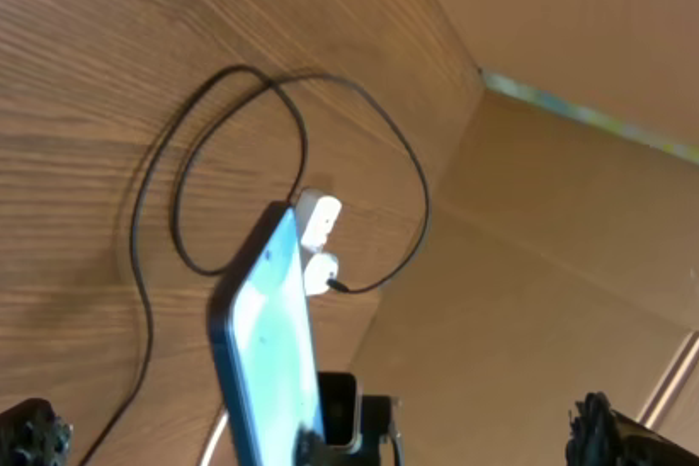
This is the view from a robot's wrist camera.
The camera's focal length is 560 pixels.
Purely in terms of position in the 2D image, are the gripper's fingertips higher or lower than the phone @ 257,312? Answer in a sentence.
In the 2D image, the gripper's fingertips appear lower than the phone @ 257,312.
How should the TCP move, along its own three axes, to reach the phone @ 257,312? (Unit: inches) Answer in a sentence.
The fingertips will meet the phone @ 257,312 after a gripper-frame move of 0.8 inches to the left, 1.0 inches down and 2.8 inches forward.
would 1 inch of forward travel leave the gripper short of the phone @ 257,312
Yes
